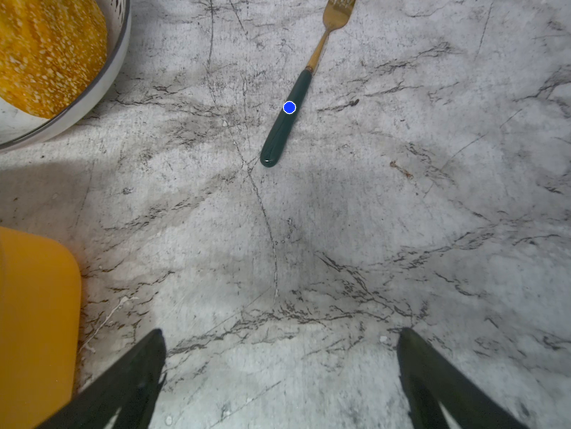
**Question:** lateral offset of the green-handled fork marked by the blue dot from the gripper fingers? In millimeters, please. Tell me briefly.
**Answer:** It's 4 millimeters right.

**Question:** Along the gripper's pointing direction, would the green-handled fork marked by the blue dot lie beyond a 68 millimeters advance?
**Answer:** Yes.

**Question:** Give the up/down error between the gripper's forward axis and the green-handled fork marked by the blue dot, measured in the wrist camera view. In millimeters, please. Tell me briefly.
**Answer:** Should be 69 millimeters up.

